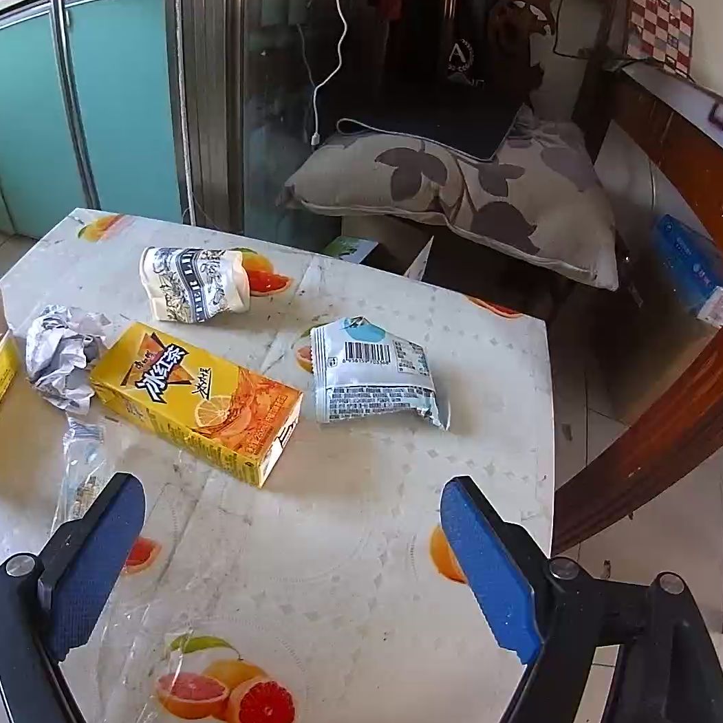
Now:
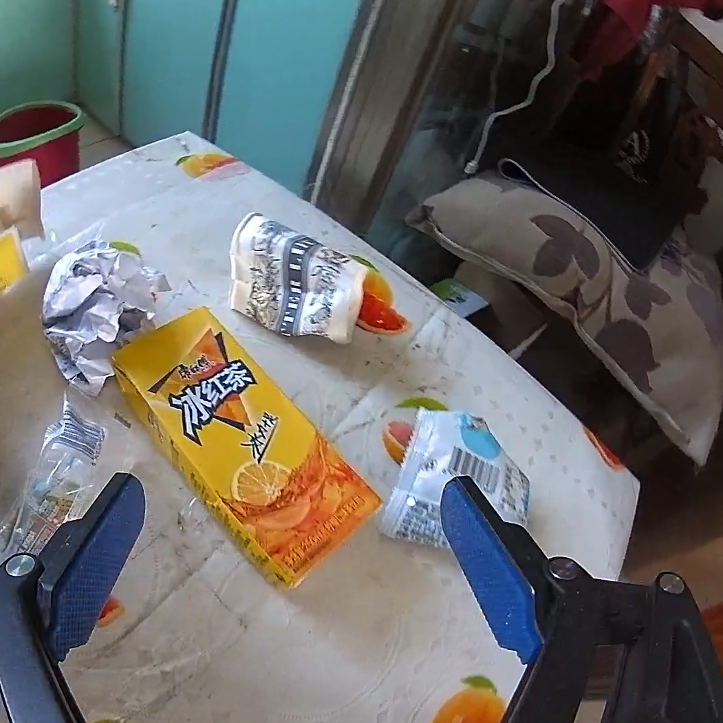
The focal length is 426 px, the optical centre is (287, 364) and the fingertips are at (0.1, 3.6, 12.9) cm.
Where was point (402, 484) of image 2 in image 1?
[319, 383]
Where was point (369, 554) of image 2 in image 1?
[319, 441]
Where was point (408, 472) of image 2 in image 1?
[320, 373]
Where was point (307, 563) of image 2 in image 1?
[262, 446]
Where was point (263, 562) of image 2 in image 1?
[233, 458]
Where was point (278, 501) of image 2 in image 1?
[229, 418]
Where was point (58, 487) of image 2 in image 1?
[84, 479]
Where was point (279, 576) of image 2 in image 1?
[248, 463]
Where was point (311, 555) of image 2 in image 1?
[263, 440]
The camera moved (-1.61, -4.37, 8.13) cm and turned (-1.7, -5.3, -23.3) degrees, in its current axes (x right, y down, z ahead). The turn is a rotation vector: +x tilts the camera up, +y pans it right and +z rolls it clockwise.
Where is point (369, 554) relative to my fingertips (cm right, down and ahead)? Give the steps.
In image 1: (319, 441)
Lens distortion: too large to triangulate
Depth ≈ 19.6 cm
Right of the camera ≈ 4.1 cm
Down from the camera ≈ 9.5 cm
From the fingertips = (right, down, depth) - fingertips = (4.1, 9.5, 19.6) - (0.1, 3.6, 12.9) = (4.0, 5.9, 6.7) cm
Is that point where the fingertips would close? no
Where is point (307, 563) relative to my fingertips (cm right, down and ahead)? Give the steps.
In image 1: (262, 446)
Lens distortion: too large to triangulate
Depth ≈ 15.4 cm
Right of the camera ≈ 0.8 cm
Down from the camera ≈ 7.8 cm
From the fingertips = (right, down, depth) - fingertips = (0.8, 7.8, 15.4) - (0.1, 3.6, 12.9) = (0.7, 4.2, 2.5) cm
Is that point where the fingertips would close? no
